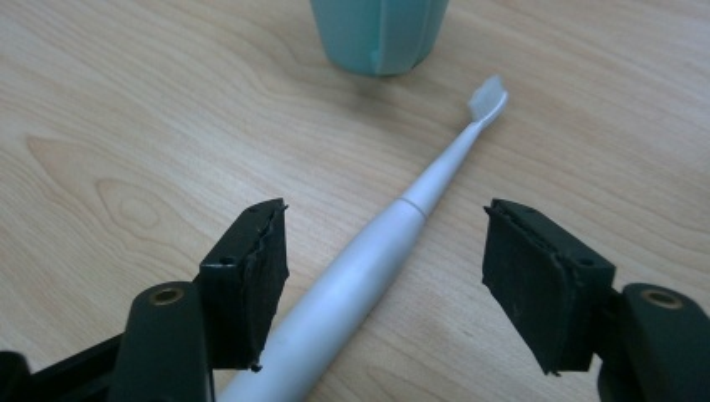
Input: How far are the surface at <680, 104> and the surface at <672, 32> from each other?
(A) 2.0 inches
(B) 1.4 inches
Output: (A) 2.0 inches
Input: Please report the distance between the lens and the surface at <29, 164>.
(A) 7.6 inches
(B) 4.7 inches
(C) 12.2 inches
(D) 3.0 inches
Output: (A) 7.6 inches
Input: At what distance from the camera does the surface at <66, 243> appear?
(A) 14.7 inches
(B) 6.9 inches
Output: (B) 6.9 inches
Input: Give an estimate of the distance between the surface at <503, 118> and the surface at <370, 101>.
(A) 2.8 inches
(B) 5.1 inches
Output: (A) 2.8 inches
